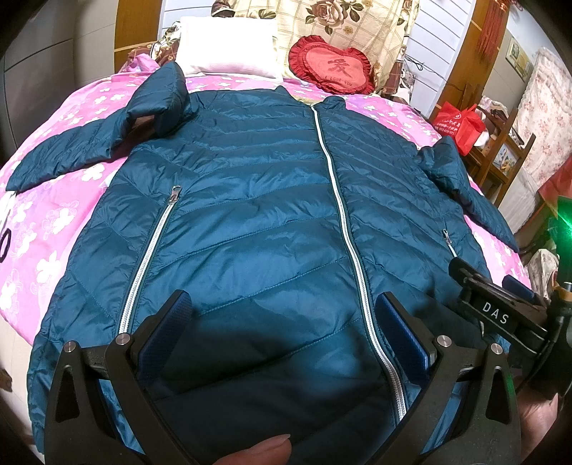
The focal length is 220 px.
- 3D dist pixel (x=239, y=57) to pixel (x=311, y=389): 92.5 cm
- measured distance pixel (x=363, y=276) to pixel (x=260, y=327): 9.8 cm
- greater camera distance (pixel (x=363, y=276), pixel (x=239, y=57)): pixel (x=239, y=57)
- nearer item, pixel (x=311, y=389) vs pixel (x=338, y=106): pixel (x=311, y=389)
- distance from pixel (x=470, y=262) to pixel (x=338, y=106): 44.6 cm
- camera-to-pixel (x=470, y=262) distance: 23.1 cm
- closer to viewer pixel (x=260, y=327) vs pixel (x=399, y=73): pixel (x=260, y=327)
